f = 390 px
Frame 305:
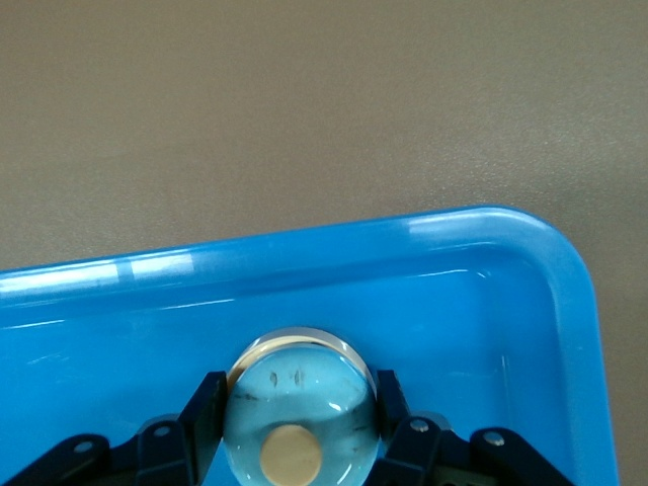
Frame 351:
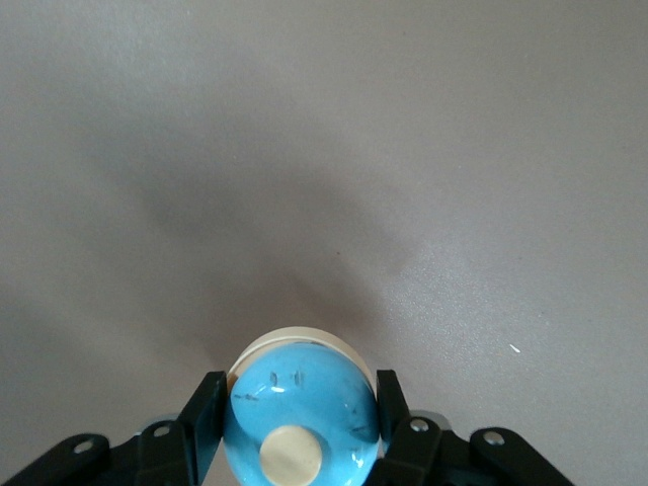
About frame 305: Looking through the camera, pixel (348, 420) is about 5.3 inches away.
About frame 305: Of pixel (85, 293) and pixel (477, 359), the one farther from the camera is pixel (477, 359).
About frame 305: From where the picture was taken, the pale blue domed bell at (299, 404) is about 5.3 inches away.
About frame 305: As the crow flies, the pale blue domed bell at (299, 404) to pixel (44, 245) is 5.4 inches.
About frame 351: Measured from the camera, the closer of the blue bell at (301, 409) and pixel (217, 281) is the blue bell at (301, 409).
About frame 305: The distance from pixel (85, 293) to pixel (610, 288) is 8.1 inches.
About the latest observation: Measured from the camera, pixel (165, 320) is 8.1 inches away.
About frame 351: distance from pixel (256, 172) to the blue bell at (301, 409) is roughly 4.7 inches
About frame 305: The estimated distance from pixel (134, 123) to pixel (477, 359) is 7.1 inches.
